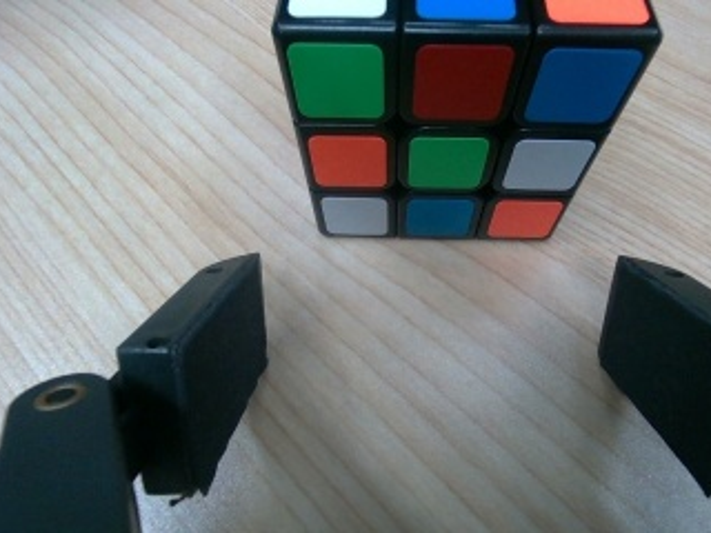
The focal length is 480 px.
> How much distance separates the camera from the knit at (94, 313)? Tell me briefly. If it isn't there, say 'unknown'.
unknown
> Give the pixel coordinates of a puzzle cube. If it isn't there, say 'unknown'.
(461, 114)
> What depth would a depth sensor at the camera report for the surface at (681, 276)? Use a full sentence.
The surface at (681, 276) has a depth from the camera of 75 mm.
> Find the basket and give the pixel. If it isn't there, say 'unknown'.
unknown
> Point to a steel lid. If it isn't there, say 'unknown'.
unknown
